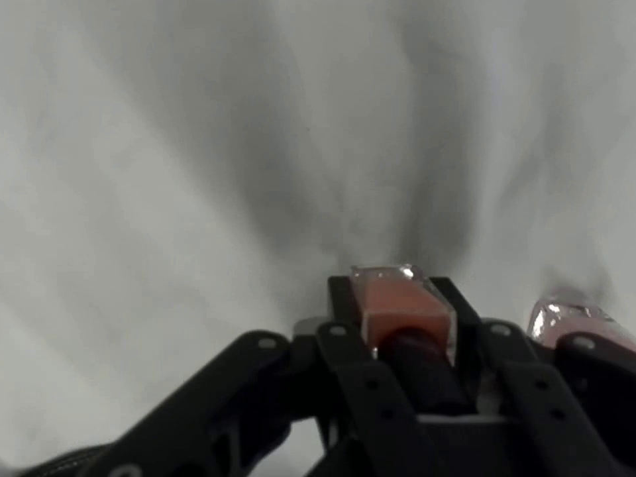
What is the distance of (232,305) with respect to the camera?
0.682 feet

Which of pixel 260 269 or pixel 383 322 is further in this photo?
pixel 260 269

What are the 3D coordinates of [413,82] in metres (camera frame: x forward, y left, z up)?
(0.179, -0.035, 0.057)

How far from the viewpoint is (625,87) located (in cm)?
18.1

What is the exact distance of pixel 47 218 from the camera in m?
0.194

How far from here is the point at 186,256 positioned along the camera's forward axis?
200 mm

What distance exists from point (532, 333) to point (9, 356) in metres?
0.230

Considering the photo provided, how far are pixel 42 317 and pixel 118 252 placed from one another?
4.7cm

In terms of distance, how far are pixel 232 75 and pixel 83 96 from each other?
5.6 centimetres

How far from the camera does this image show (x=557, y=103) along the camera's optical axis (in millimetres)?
183

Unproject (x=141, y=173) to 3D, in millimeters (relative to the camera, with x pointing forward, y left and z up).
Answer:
(189, 69, 26)

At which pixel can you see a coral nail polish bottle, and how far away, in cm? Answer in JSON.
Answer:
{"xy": [407, 309], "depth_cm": 14.6}

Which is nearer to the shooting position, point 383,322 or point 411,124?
point 383,322

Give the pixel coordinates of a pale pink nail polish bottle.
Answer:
(583, 324)

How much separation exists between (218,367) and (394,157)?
0.113 m

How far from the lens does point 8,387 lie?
0.719 feet

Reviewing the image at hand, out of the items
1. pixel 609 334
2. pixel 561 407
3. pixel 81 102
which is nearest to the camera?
pixel 561 407

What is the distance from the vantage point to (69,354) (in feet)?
0.703

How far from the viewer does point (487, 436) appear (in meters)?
0.093
